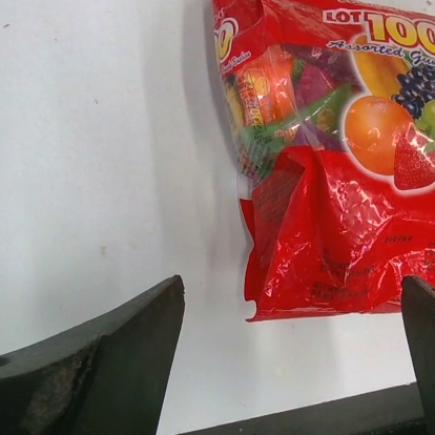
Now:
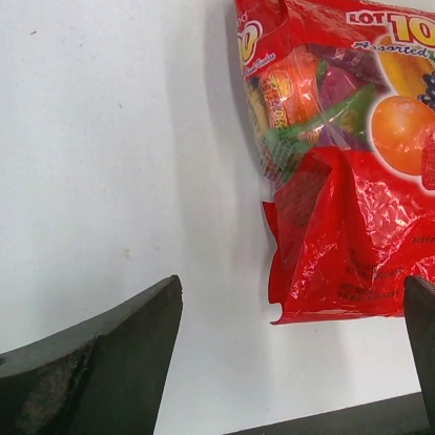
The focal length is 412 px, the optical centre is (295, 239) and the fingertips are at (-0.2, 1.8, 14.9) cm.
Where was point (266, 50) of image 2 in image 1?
[241, 48]
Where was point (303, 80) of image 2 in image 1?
[278, 79]
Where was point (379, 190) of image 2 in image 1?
[351, 190]
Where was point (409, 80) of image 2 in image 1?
[383, 80]
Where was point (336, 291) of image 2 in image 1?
[309, 289]
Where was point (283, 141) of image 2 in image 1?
[257, 140]
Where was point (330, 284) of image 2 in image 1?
[303, 283]
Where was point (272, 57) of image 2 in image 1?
[248, 55]
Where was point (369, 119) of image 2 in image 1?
[342, 119]
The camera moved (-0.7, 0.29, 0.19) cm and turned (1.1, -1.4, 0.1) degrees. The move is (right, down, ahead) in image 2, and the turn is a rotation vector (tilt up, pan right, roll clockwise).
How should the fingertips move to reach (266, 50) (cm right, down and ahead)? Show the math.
Match in image 1: (241, 48)
Lens distortion: small
With the camera's turn undone = (241, 48) rotated by (-1.1, 1.4, -0.1) degrees = (251, 58)
Parallax in x = 251 - 266 = -15 px
Pixels from centre = 251 - 295 = -44 px
Depth = (focal length · move right - pixels from centre · move ahead) / parallax = (412 · (-0.7) - (-44) · 0.19) / (-15) = (-288.4 - (-8.36)) / (-15) = -280.04 / (-15) = 18.7 cm
Right of the camera = (x - centre x) · depth / focal length = (266 - 295) · 18.7 / 412 = -1.3 cm
Down from the camera = (y - centre y) · depth / focal length = (50 - 239) · 18.7 / 412 = -8.6 cm
From the fingertips = (right, down, depth) - fingertips = (-1.3, -8.6, 18.7) - (-0.2, 1.8, 14.9) = (-1.1, -10.4, 3.8) cm
If I closed now, would that point be between the fingertips? no
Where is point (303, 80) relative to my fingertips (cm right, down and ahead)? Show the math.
Match in image 1: (278, 79)
Lens distortion: small
With the camera's turn undone = (278, 79) rotated by (-1.1, 1.4, -0.1) degrees = (288, 88)
Parallax in x = 288 - 303 = -15 px
Pixels from centre = 288 - 295 = -7 px
Depth = (focal length · move right - pixels from centre · move ahead) / parallax = (412 · (-0.7) - (-7) · 0.19) / (-15) = (-288.4 - (-1.33)) / (-15) = -287.07 / (-15) = 19.1 cm
Right of the camera = (x - centre x) · depth / focal length = (303 - 295) · 19.1 / 412 = 0.4 cm
Down from the camera = (y - centre y) · depth / focal length = (80 - 239) · 19.1 / 412 = -7.4 cm
From the fingertips = (right, down, depth) - fingertips = (0.4, -7.4, 19.1) - (-0.2, 1.8, 14.9) = (0.6, -9.2, 4.2) cm
If I closed now, would that point be between the fingertips? no
